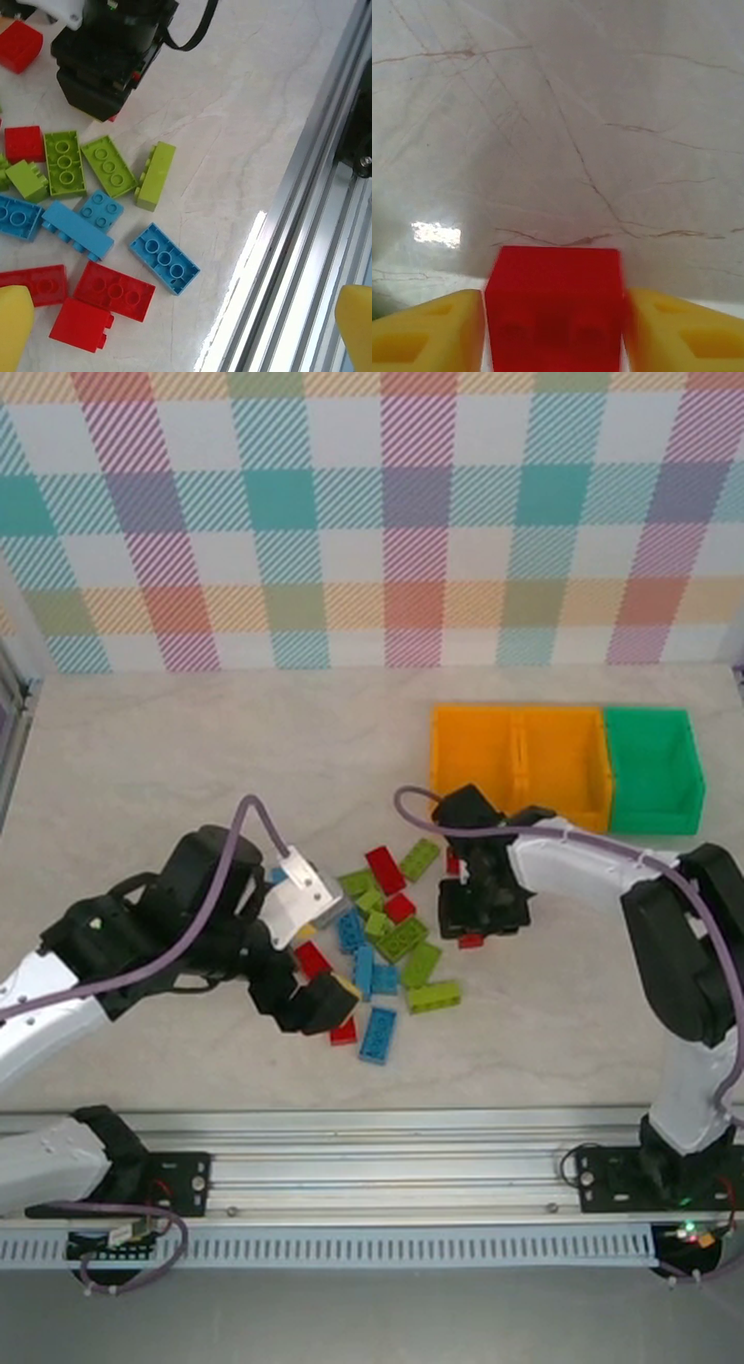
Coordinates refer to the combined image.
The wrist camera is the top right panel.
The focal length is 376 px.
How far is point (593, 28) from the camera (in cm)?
8.0
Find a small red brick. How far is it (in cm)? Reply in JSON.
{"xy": [554, 315], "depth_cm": 8.2}
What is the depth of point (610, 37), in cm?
8.0
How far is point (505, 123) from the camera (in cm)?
8.9
